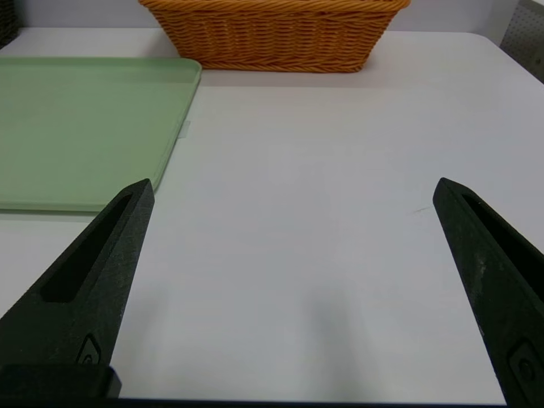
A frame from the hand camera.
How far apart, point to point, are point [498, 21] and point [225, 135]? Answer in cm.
49.3
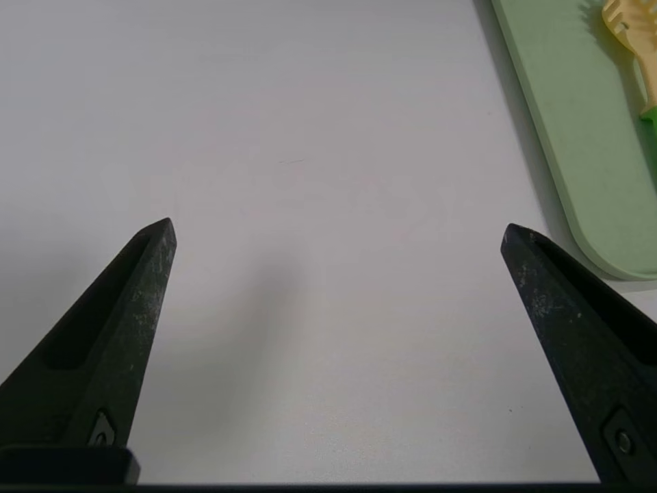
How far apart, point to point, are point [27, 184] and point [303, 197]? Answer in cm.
15.1
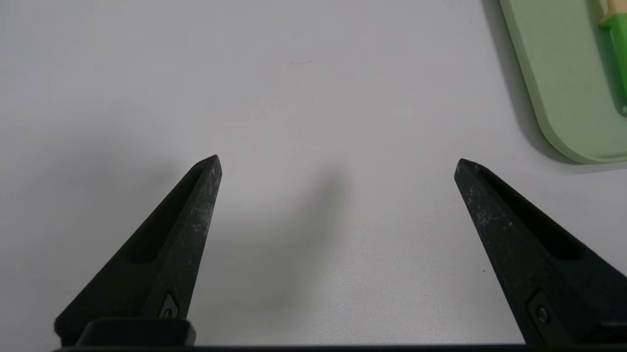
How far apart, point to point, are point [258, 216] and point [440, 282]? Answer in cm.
11.1
